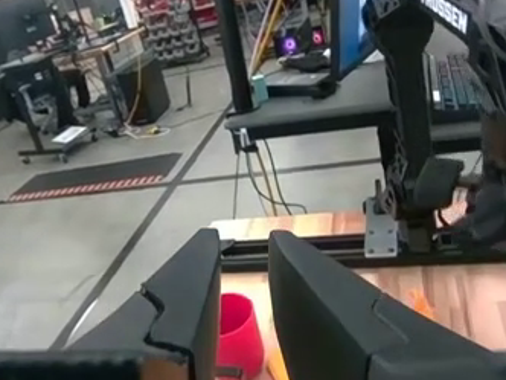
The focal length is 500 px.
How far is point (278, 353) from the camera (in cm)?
66.4
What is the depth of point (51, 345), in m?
2.144
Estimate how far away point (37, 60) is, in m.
4.794
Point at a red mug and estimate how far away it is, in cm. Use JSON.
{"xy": [241, 341], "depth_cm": 61.1}
